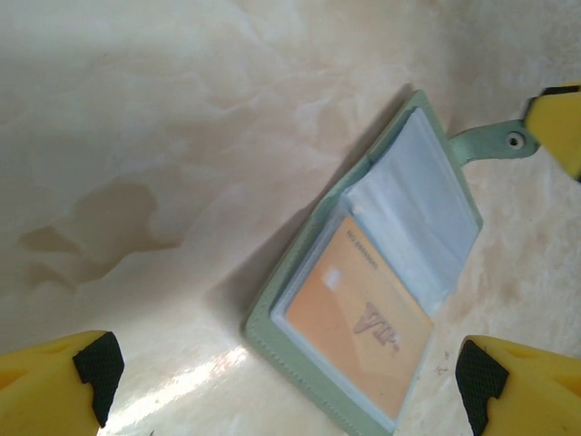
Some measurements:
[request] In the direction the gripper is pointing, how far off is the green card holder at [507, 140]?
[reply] 11.7 centimeters
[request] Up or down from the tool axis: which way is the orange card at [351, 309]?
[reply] down
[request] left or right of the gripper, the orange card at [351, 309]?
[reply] right
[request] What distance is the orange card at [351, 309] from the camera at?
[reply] 15.6 centimeters
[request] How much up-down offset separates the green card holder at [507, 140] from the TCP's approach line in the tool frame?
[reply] up by 2.8 centimeters
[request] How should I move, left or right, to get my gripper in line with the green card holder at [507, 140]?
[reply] right
